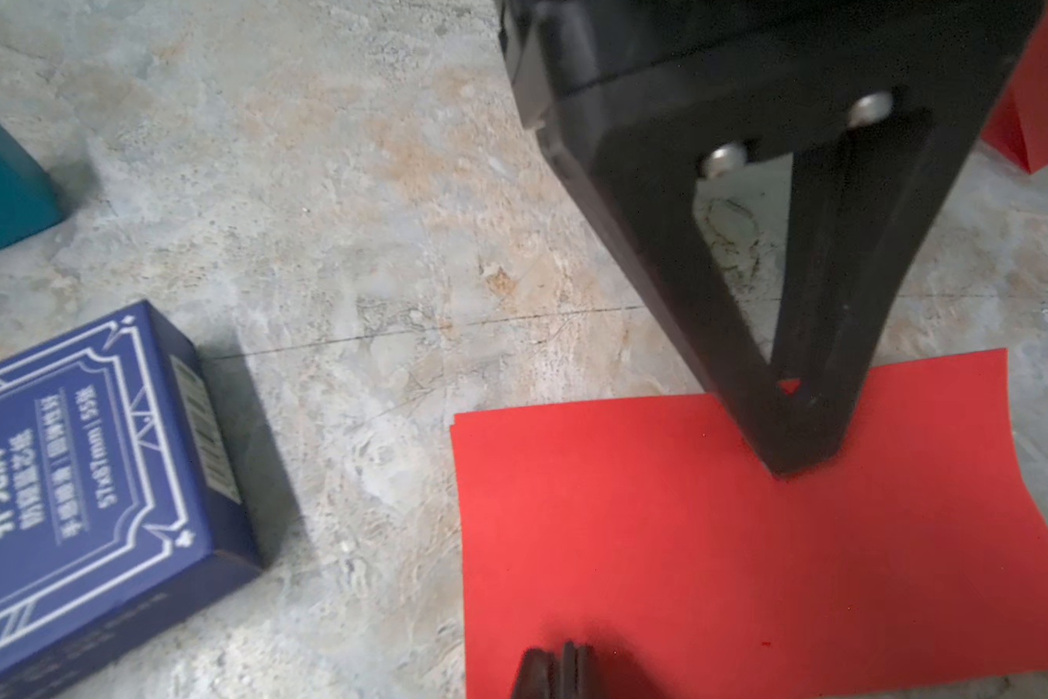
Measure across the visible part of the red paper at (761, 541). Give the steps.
Real span ≈ 12.2 cm
Opposite edges: (464, 579), (1037, 507)
Span in pixels = √((1037 − 464)² + (579 − 507)²) = 578 px
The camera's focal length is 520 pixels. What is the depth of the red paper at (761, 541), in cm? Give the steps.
Depth = focal length × real span ÷ span in pixels = 520 × 12.2 ÷ 578 = 11.0 cm
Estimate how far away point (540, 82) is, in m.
0.070
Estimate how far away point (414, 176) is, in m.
0.159
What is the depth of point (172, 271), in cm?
14.2
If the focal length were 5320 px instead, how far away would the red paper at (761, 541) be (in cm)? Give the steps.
Depth = focal length × real span ÷ span in pixels = 5320 × 12.2 ÷ 578 = 112.3 cm
